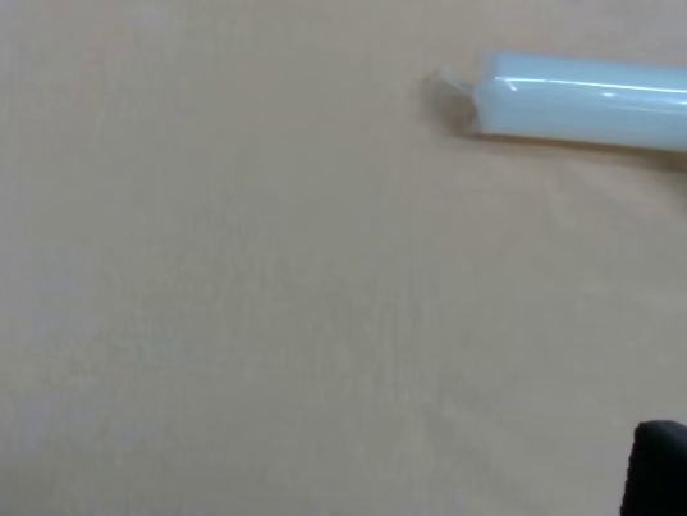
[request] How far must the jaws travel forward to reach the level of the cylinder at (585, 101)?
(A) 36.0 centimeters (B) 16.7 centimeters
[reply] (A)
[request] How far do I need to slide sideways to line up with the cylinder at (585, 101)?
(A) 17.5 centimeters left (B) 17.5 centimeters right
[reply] (B)
